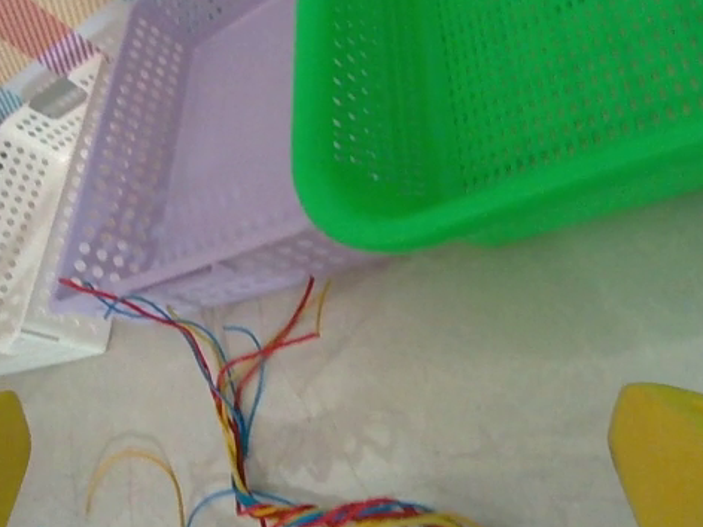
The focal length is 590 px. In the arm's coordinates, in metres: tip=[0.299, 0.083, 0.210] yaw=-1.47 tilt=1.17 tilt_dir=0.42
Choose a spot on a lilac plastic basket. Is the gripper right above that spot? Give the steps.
Lilac plastic basket: at (183, 213)
Going straight down, the gripper lands at: (629, 521)
Offset right in the picture ≈ -0.284 m
Offset up in the picture ≈ 0.252 m
Picture right, in the arm's axes = (cos(yaw), sin(yaw)) = (cos(-1.47), sin(-1.47)) = (0.101, -0.995)
Picture up, in the arm's axes = (-sin(yaw), cos(yaw)) = (0.995, 0.101)
Move = offset right × picture right + offset up × picture up = -0.284 × (0.101, -0.995) + 0.252 × (0.995, 0.101) = (0.222, 0.308) m
New position = tip + move = (0.299, 0.083) + (0.222, 0.308) = (0.521, 0.391) m
Length of the move = √(0.222² + 0.308²) = 0.380 m
Lined up (within 0.02 m)? 0.380 ≥ 0.02, so no
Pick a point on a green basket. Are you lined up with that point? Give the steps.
Green basket: at (544, 23)
Going straight down, the gripper lands at: (629, 521)
Offset right in the picture ≈ 0.033 m, after correcting for the viewing angle (in raw pixels, the point is left of the landing spot)
Offset up in the picture ≈ 0.256 m
Picture right, in the arm's axes = (cos(yaw), sin(yaw)) = (cos(-1.47), sin(-1.47)) = (0.101, -0.995)
Picture up, in the arm's axes = (-sin(yaw), cos(yaw)) = (0.995, 0.101)
Move = offset right × picture right + offset up × picture up = 0.033 × (0.101, -0.995) + 0.256 × (0.995, 0.101) = (0.258, -0.007) m
New position = tip + move = (0.299, 0.083) + (0.258, -0.007) = (0.557, 0.076) m
Length of the move = √(0.258² + (-0.007)²) = 0.258 m
Lined up (within 0.02 m)? 0.258 ≥ 0.02, so no
